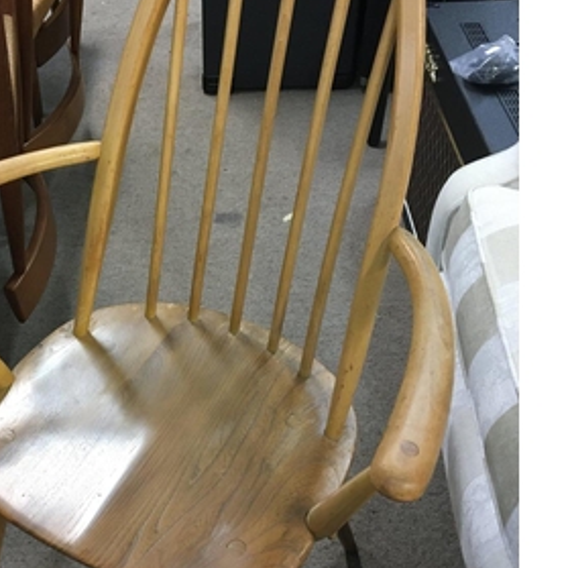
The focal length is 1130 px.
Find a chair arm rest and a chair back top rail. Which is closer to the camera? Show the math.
Chair arm rest: at (410, 404), depth ≈ 90.0 cm
Chair back top rail: at (336, 21), depth ≈ 114.5 cm
Depths: 90.0 < 114.5
Answer: chair arm rest
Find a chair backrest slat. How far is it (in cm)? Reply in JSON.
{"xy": [224, 84], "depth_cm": 121.1}
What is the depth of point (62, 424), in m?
1.215
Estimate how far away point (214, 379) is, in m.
1.267
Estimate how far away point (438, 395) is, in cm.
91.0
